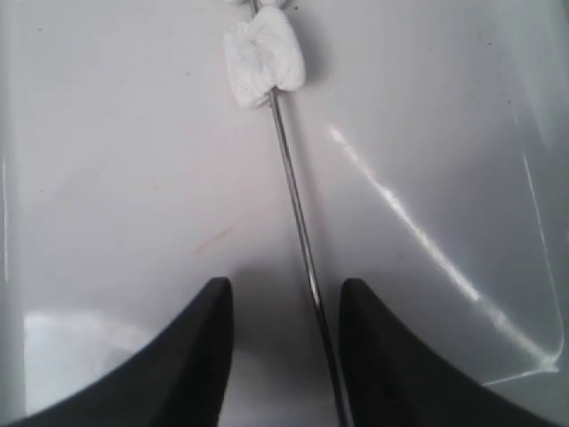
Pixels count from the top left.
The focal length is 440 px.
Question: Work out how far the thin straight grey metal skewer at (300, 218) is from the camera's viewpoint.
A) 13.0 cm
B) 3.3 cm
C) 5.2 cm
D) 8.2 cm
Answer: A)

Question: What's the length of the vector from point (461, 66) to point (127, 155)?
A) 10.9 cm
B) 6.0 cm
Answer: A)

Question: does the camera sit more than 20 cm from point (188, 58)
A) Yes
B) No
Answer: B)

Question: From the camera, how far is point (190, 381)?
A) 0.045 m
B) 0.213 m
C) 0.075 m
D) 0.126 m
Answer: C)

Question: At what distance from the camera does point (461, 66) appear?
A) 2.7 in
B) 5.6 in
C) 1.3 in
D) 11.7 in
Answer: B)

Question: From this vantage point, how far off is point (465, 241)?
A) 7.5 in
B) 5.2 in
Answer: B)

